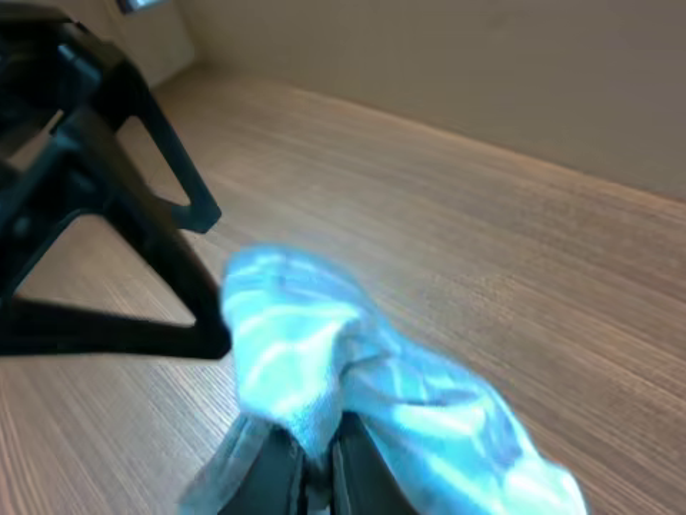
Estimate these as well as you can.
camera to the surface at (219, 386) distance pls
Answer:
Depth: 363 mm.
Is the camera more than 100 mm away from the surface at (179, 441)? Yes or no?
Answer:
Yes
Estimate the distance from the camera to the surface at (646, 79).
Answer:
It's about 338 mm away.
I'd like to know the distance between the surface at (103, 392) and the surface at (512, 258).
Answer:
About 360 mm, straight-line.
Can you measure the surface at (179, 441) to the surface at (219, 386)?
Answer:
~48 mm
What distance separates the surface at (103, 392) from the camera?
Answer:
Maybe 384 mm.
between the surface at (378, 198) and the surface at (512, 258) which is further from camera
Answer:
The surface at (378, 198), I'd say.
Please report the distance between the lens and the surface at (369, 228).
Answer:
Looks like 443 mm.
